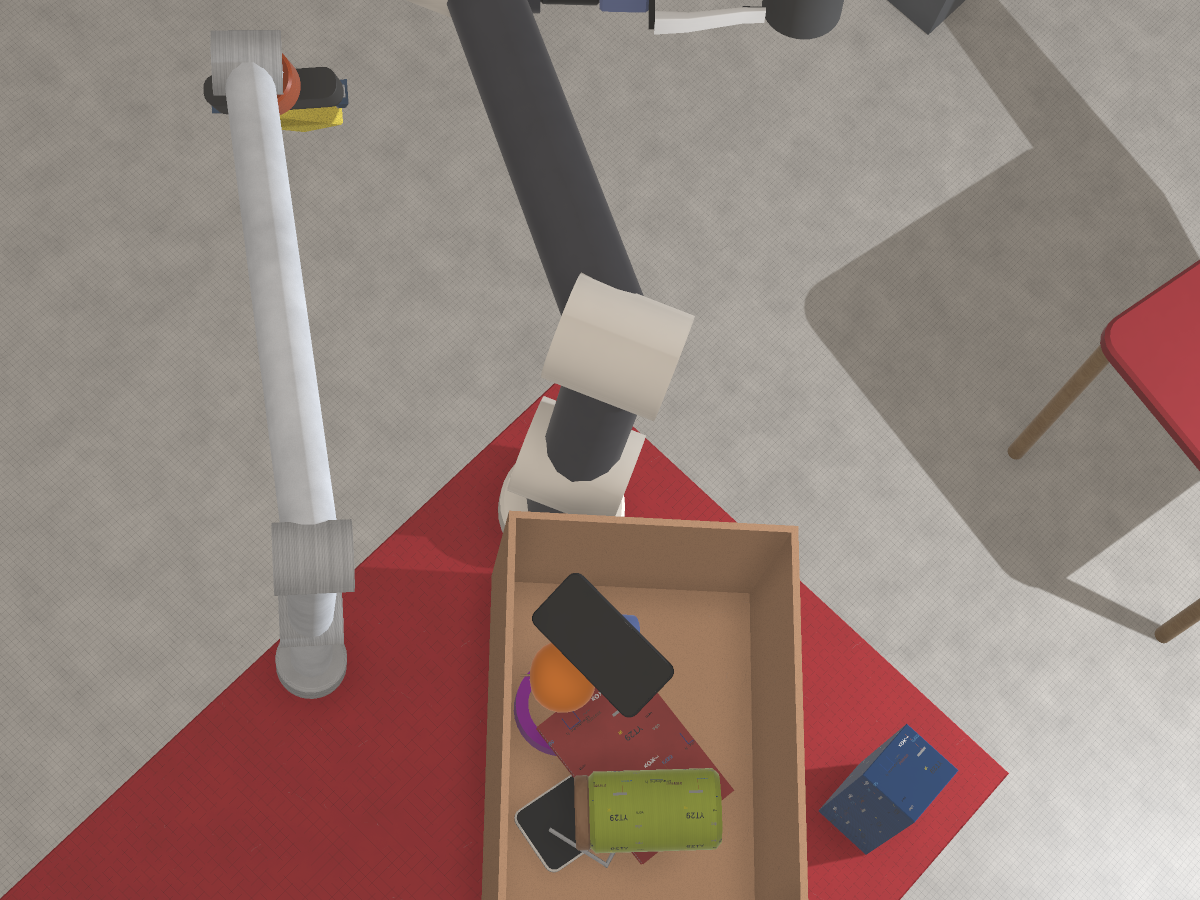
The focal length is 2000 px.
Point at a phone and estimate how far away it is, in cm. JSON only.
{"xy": [602, 645], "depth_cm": 205.7}
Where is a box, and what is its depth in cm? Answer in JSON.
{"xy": [888, 790], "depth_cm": 201.1}
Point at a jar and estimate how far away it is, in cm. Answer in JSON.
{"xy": [648, 810], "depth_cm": 204.0}
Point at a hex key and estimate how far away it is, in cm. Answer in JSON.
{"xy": [584, 851], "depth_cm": 213.1}
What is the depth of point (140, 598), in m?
3.06
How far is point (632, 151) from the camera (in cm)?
344.7
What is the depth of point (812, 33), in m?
2.16
